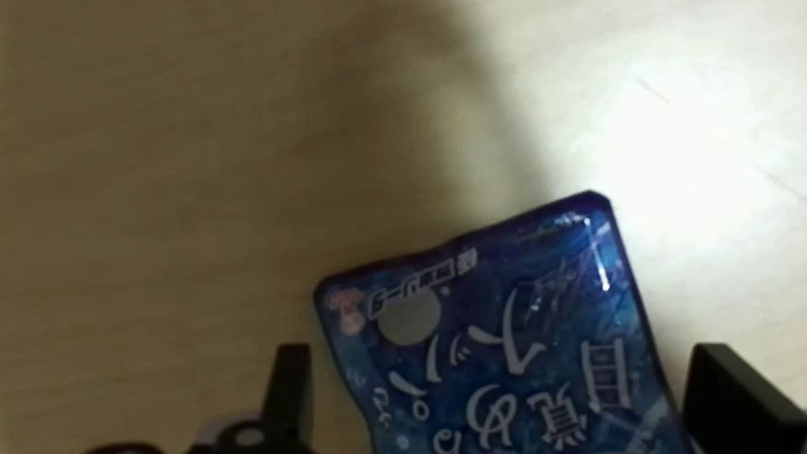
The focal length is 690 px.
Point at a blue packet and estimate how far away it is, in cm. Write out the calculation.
Location: (489, 333)
Endpoints: (373, 452), (656, 354)
Span in the image = sqrt((656 - 373)^2 + (452 - 354)^2) = 299 px
Physical span: about 7.8 cm
Depth = focal length * physical span / span in the image = 690 * 7.8 / 299 = 18.0 cm
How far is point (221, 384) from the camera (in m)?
0.201
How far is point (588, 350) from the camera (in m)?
0.181
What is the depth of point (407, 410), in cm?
18.7
